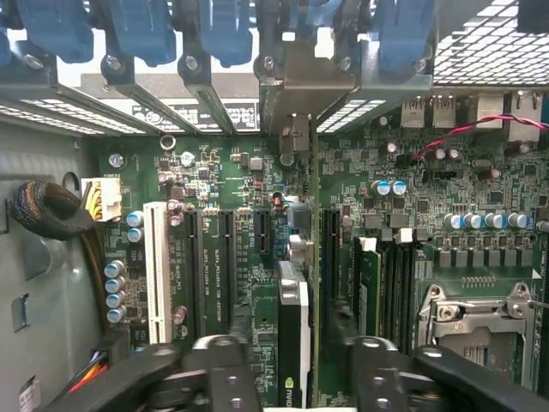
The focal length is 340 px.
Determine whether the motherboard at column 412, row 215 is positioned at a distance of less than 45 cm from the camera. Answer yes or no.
yes
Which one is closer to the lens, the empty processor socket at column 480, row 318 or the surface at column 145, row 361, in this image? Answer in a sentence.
The surface at column 145, row 361 is closest.
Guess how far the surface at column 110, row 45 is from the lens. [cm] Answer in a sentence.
That's 8.5 cm.
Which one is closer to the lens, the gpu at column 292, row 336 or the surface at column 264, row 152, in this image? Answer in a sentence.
The gpu at column 292, row 336 is nearer.
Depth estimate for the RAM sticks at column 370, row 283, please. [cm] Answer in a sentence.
The RAM sticks at column 370, row 283 sits about 18.5 cm away.
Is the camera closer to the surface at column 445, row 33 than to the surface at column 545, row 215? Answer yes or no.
yes
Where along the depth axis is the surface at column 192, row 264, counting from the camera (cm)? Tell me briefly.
19.8 cm or so.
